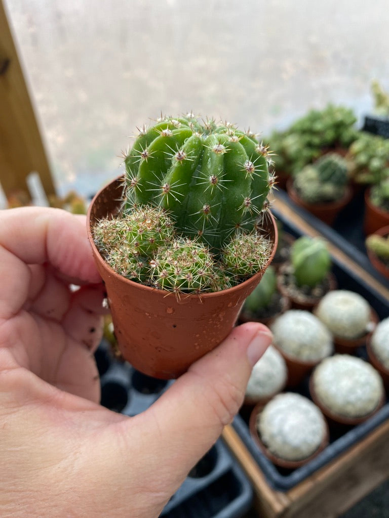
Q: Let me know the depth of the terracotta pot at (162, 312). Use centimetres.
A: Around 16.2 cm.
Q: Camera-to-pot rim at (164, 291) range? Use centimetres.
A: Around 15.3 cm.
Q: does the camera sit more than 40 cm from the spot at (61, 300)
True or false?
A: False.
Q: How long would a straight line from the terracotta pot at (162, 312) to the pot rim at (164, 291) be? Use centimetres.
A: Around 1.2 cm.
